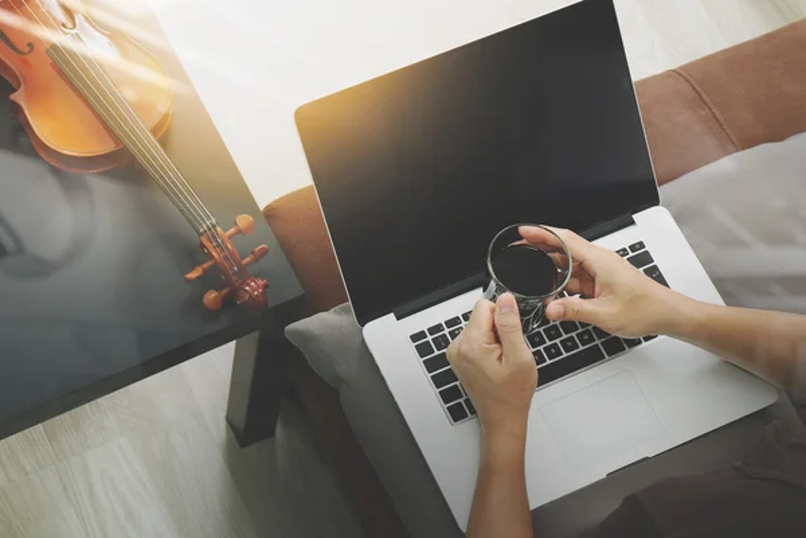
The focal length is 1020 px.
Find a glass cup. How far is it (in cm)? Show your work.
Pixel: (527, 273)
Endpoints: (508, 226), (542, 320)
Size in pixels = √((542 - 508)² + (320 - 226)²) = 100 px
True size ≈ 9.5 cm
Depth = focal length × true size / size in pixels = 1020 × 9.5 / 100 = 96.9 cm
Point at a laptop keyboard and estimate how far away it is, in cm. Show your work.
Pixel: (544, 346)
Endpoints: (431, 381), (668, 284)
Size in pixels = √((668 - 431)² + (381 - 284)²) = 256 px
True size ≈ 27.4 cm
Depth = focal length × true size / size in pixels = 1020 × 27.4 / 256 = 109.2 cm
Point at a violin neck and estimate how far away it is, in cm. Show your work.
Pixel: (130, 131)
Endpoints: (55, 43), (211, 230)
Size in pixels = √((211 - 55)² + (230 - 43)²) = 244 px
True size ≈ 25.2 cm
Depth = focal length × true size / size in pixels = 1020 × 25.2 / 244 = 105.3 cm
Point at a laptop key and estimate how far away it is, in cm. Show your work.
Pixel: (570, 365)
Endpoints: (538, 379), (601, 351)
Size in pixels = √((601 - 538)² + (379 - 351)²) = 69 px
True size ≈ 7.4 cm
Depth = focal length × true size / size in pixels = 1020 × 7.4 / 69 = 109.4 cm
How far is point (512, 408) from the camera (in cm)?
99.3
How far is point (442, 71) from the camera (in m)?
1.067
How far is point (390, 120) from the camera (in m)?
1.059
